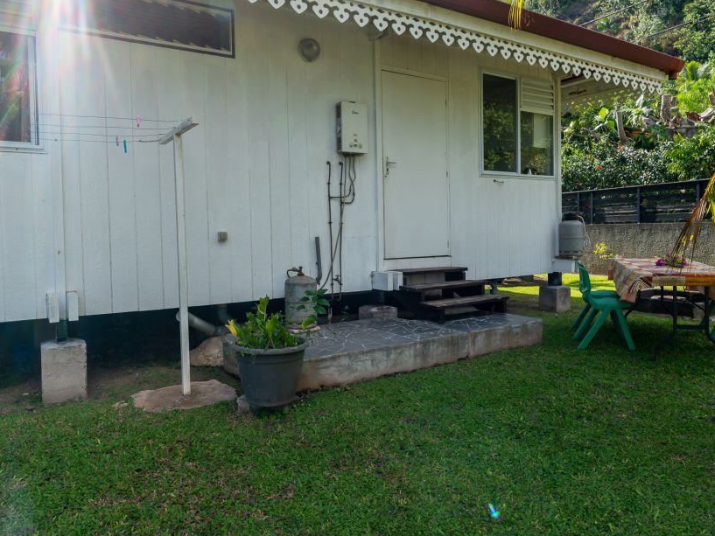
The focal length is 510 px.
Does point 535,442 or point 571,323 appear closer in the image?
point 535,442

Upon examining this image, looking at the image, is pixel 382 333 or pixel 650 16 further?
pixel 650 16

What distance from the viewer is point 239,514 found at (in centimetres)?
218

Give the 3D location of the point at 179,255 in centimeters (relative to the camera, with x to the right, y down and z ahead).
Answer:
(-119, -9, 342)

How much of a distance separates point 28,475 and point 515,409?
2698mm

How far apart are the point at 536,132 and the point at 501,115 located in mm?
644

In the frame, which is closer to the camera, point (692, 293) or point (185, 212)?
point (185, 212)

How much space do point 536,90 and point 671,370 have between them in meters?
3.65

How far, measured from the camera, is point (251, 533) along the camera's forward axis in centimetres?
206

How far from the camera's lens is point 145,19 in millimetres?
3875

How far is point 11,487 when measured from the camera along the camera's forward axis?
2.36 meters

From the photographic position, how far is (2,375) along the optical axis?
153 inches

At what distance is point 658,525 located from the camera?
212 centimetres

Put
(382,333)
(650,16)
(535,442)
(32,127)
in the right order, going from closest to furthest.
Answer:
(535,442)
(32,127)
(382,333)
(650,16)

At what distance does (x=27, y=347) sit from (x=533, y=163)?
5.68m

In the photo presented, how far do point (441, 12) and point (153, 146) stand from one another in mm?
2645

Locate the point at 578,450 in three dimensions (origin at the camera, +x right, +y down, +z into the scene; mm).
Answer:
(1145, 944, 2750)

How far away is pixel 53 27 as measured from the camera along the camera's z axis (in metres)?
3.52

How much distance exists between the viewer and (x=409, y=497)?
233 cm

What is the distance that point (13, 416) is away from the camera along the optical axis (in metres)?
3.15

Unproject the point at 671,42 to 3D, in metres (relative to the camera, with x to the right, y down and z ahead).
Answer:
(19.62, -14.16, 31.83)

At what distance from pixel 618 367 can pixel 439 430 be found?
2.02 meters

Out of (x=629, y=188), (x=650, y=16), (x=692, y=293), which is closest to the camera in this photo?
(x=692, y=293)
